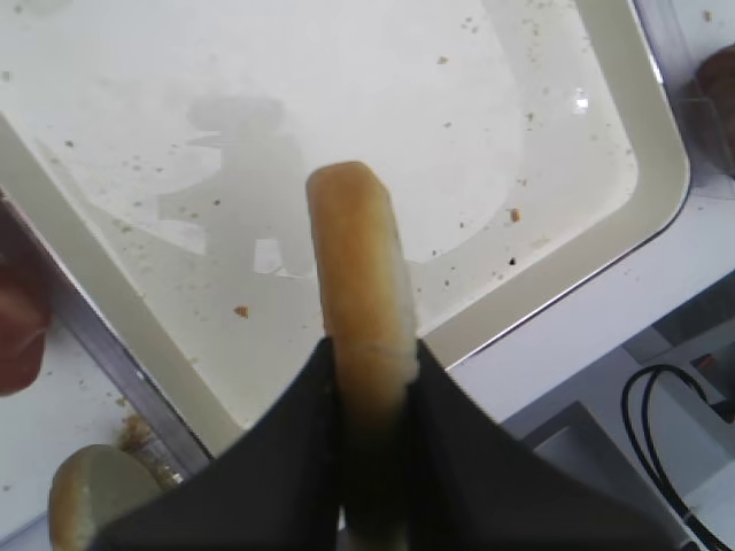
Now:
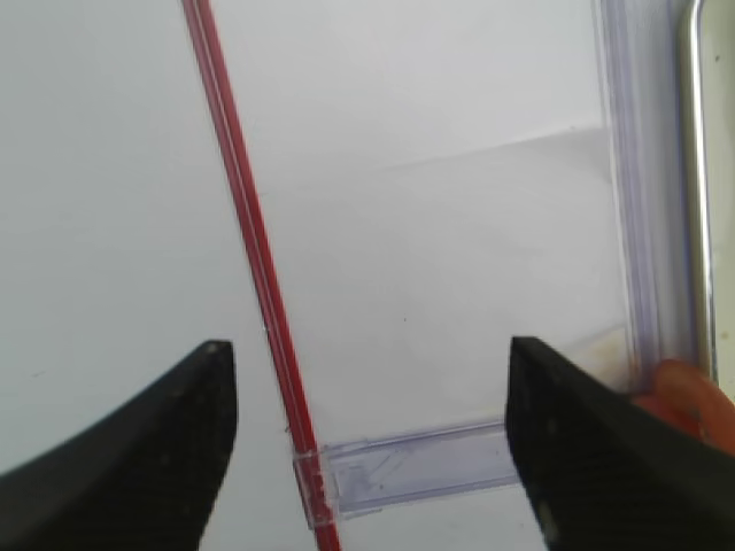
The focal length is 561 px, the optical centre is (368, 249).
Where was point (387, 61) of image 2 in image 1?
out of view
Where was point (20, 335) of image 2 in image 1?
out of view
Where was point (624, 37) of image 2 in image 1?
out of view
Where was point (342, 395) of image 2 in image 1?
out of view
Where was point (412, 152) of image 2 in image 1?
out of view
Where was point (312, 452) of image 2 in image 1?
out of view
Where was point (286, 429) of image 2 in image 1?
out of view
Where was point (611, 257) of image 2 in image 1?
out of view
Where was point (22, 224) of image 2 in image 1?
out of view
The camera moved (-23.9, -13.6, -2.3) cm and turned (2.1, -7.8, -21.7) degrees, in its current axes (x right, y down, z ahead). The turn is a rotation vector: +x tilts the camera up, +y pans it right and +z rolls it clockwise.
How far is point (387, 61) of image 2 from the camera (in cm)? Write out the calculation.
Match in image 1: out of view, so can't triangulate
Depth by eye ≈ 23.1 cm
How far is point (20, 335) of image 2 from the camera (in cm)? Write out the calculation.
Match in image 1: out of view, so can't triangulate
Depth by eye ≈ 26.2 cm
